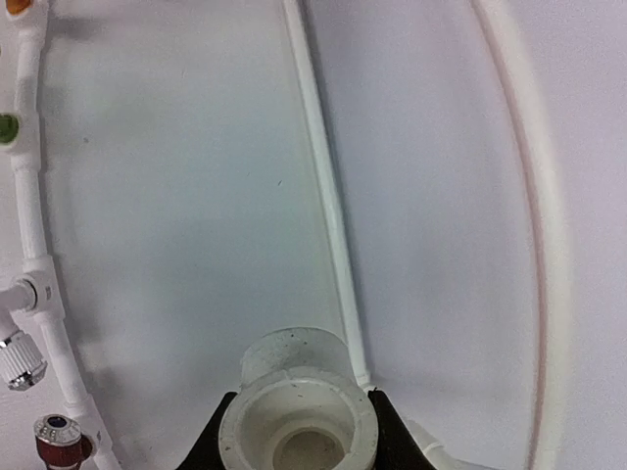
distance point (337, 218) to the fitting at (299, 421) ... 18.0in
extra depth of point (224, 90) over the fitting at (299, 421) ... 13.9in
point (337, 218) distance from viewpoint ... 20.9in
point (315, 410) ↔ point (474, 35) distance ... 19.7in
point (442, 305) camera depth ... 18.7in
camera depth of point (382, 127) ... 20.4in
